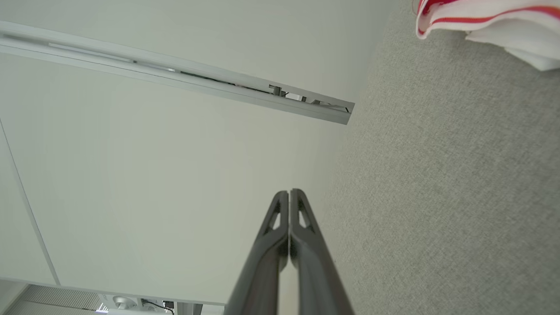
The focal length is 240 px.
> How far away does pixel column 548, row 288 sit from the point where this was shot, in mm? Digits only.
96
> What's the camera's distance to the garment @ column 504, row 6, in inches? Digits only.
5.8
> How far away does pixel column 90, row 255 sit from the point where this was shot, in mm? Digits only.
873
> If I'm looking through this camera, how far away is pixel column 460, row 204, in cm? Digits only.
14.9
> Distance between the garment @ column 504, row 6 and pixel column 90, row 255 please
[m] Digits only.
1.201
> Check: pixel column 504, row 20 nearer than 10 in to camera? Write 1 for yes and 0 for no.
1
